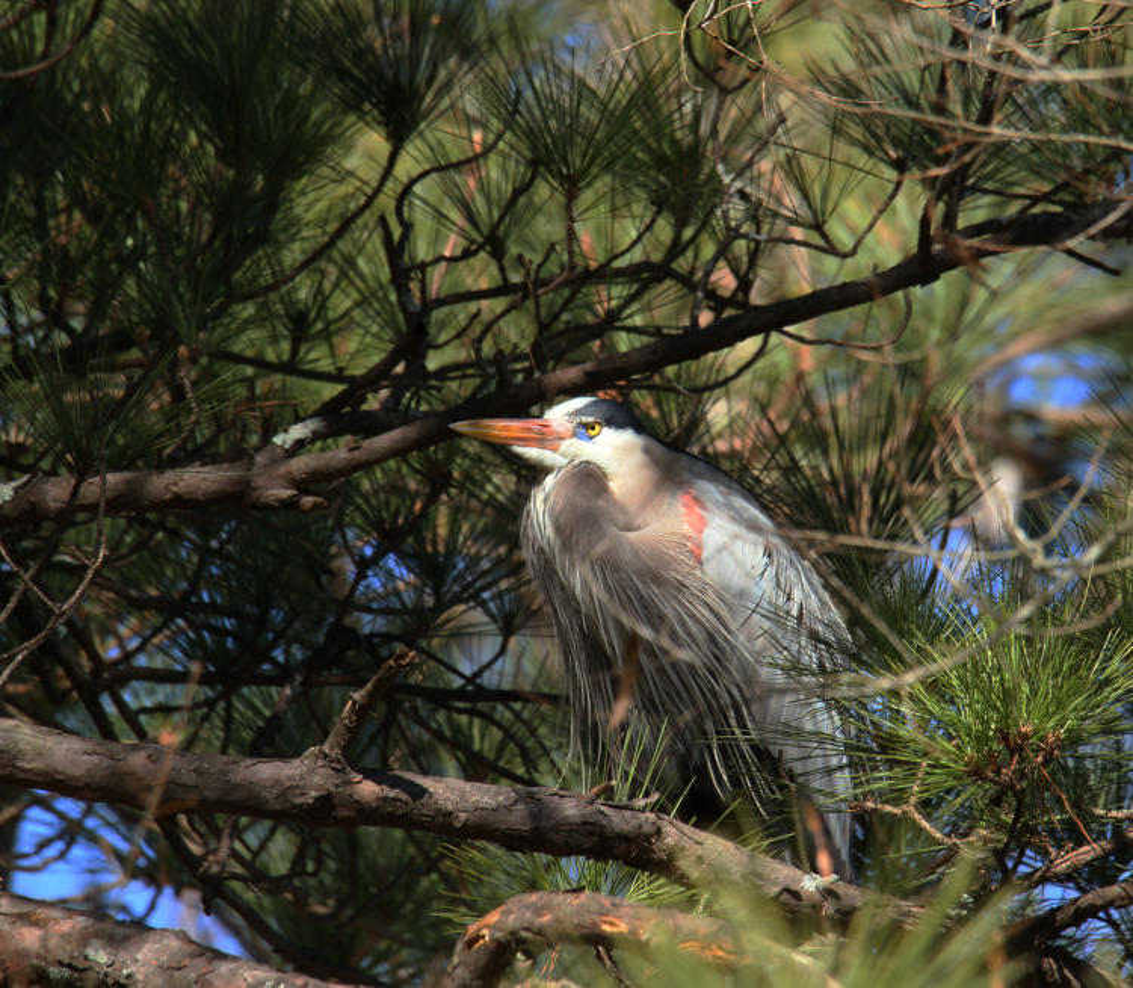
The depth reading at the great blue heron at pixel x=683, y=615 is 2.48 m.
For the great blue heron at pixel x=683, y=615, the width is 0.32 m.
